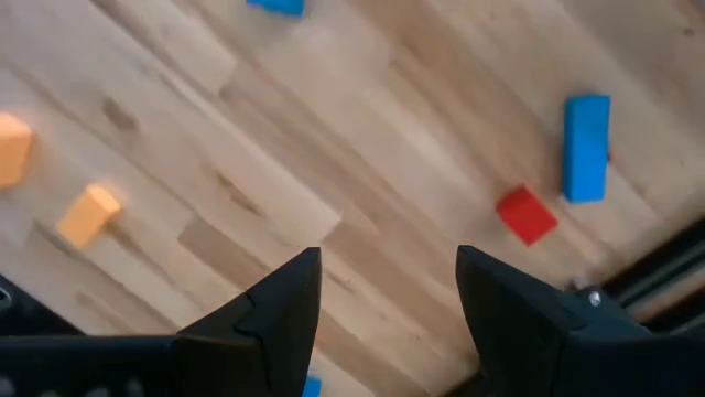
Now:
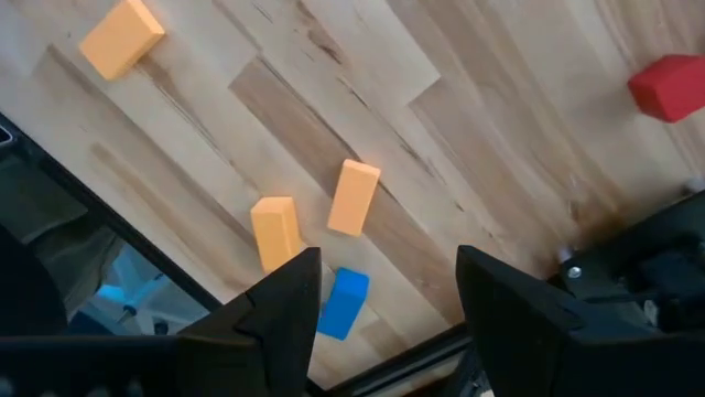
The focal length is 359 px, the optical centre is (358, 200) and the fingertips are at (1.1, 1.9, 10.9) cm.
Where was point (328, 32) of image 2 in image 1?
[244, 194]
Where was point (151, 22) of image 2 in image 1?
[109, 203]
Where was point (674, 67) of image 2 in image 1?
[524, 198]
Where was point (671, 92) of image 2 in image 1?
[518, 222]
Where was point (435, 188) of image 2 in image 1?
[360, 304]
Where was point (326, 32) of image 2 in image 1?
[243, 194]
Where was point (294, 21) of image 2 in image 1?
[219, 190]
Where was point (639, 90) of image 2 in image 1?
[504, 214]
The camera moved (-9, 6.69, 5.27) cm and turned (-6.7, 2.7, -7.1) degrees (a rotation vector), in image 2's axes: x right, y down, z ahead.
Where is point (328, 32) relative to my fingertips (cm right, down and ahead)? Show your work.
Match in image 1: (244, 194)
Lens distortion: small
With the camera's turn undone = (244, 194) rotated by (6.7, -2.7, 7.1) degrees = (228, 136)
Shift in y = 136 - 32 = 104 px
Pixels from centre = 136 - 200 = -64 px
Depth = (focal length * move down - pixels from centre * move ahead) / shift = (359 * 6.69 - (-64) * 5.27) / 104 = (2401.71 - (-337.28)) / 104 = 2738.99 / 104 = 26.3 cm
Right of the camera = (x - centre x) * depth / focal length = (328 - 358) * 26.3 / 359 = -2.2 cm
Down from the camera = (y - centre y) * depth / focal length = (32 - 200) * 26.3 / 359 = -12.3 cm
From the fingertips = (right, down, depth) - fingertips = (-2.2, -12.3, 26.3) - (1.1, 1.9, 10.9) = (-3.3, -14.2, 15.4) cm
Would the fingertips close on that exact spot? no
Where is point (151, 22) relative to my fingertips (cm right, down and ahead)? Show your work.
Match in image 1: (109, 203)
Lens distortion: small
With the camera's turn undone = (109, 203) rotated by (6.7, -2.7, 7.1) degrees = (84, 127)
Shift in y = 127 - 22 = 105 px
Pixels from centre = 127 - 200 = -73 px
Depth = (focal length * move down - pixels from centre * move ahead) / shift = (359 * 6.69 - (-73) * 5.27) / 105 = (2401.71 - (-384.71)) / 105 = 2786.42 / 105 = 26.5 cm
Right of the camera: about -15.5 cm
Down from the camera: about -13.3 cm
From the fingertips = (right, down, depth) - fingertips = (-15.5, -13.3, 26.5) - (1.1, 1.9, 10.9) = (-16.6, -15.2, 15.6) cm
Would the fingertips close on that exact spot? no
